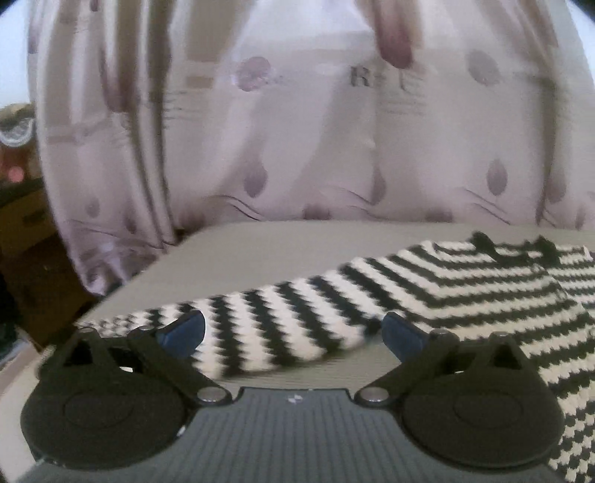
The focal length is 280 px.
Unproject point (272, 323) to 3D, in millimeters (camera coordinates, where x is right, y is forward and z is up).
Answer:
(-22, 268, -73)

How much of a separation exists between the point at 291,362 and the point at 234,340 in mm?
60

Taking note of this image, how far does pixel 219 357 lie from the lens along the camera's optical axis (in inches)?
8.90

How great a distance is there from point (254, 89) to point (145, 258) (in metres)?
0.536

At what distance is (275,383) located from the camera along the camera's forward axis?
0.677 feet

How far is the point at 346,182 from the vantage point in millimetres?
537

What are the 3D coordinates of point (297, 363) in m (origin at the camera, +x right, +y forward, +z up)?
(0.003, 0.221, -0.096)

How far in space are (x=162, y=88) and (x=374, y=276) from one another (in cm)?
52.2

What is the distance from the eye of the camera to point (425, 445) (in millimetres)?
41

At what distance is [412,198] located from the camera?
51.2cm

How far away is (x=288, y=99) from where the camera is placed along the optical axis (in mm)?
491

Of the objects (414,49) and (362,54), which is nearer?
(414,49)

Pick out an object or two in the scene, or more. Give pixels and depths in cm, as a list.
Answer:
- pale pink curtain [298, 130]: 51.7 cm
- black-and-white striped knit sweater [465, 282]: 29.8 cm

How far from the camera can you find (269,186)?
22.83 inches

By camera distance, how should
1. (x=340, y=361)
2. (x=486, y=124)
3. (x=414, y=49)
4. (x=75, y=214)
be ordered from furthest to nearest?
(x=75, y=214) > (x=486, y=124) > (x=414, y=49) > (x=340, y=361)

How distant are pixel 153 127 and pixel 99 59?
0.255 metres

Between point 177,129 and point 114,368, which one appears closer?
point 114,368

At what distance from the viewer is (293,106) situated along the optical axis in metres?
0.497
